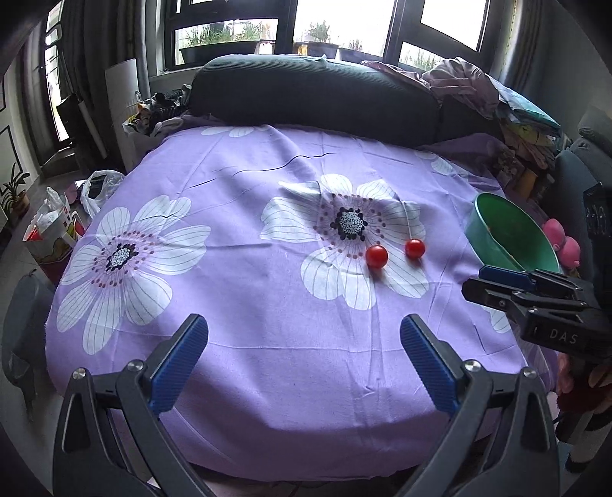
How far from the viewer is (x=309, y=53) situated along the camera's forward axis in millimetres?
988

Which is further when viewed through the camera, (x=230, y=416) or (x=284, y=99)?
(x=284, y=99)

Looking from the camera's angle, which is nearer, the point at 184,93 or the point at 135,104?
the point at 184,93

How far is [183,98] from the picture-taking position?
52.7 centimetres

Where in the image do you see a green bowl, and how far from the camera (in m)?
(497, 229), 0.347 m

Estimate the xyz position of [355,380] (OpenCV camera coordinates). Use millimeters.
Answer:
(37, 101, 159)

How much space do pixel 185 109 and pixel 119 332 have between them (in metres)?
0.656

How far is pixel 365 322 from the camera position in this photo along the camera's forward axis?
21.7cm

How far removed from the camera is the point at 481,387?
51 millimetres

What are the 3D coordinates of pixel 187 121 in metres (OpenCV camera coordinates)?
(-0.339, -0.364, 0.530)

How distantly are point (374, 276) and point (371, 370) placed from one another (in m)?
0.127

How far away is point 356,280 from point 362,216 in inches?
3.90

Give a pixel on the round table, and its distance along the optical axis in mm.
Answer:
(230, 363), 162 mm

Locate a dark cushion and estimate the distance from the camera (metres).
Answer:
(314,95), 0.538 metres

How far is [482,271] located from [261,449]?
0.791 ft

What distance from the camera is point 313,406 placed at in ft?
0.467

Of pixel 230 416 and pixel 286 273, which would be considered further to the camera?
pixel 286 273

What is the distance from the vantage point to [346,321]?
21.1 cm

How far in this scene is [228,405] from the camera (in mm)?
138

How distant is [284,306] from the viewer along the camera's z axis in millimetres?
204
